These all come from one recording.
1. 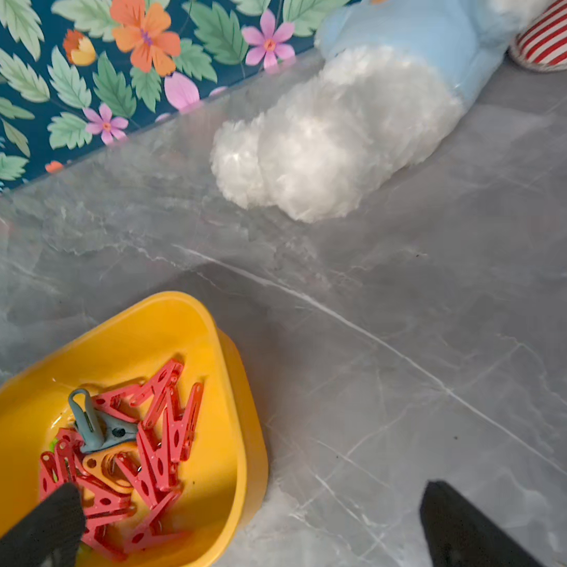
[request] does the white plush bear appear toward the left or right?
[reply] right
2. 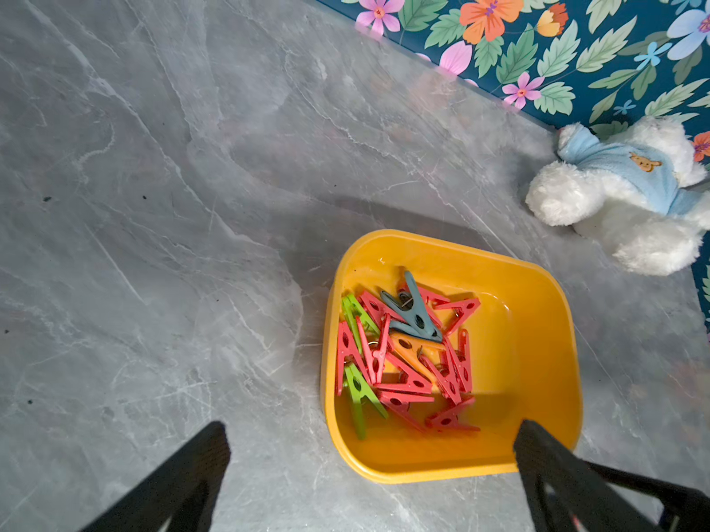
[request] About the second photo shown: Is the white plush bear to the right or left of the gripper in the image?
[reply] right
